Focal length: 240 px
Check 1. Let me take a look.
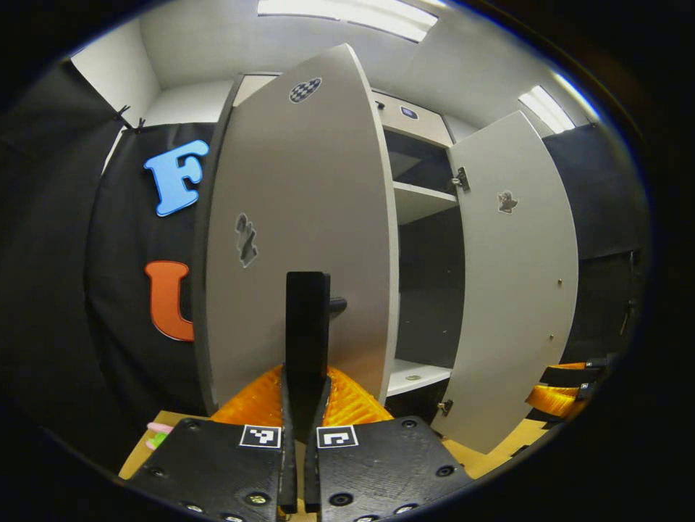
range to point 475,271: 40 cm
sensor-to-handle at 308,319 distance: 12 cm
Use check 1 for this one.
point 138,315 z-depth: 51 cm
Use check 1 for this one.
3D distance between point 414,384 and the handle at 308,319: 35 cm
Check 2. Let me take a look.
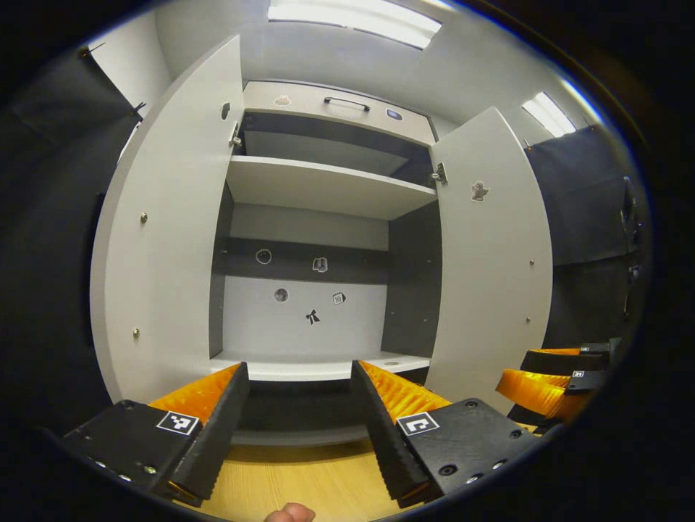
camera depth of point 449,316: 42 cm
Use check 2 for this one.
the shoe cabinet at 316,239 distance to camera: 59 cm
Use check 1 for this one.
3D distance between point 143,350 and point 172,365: 12 cm
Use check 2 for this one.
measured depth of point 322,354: 59 cm
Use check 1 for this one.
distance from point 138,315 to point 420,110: 106 cm
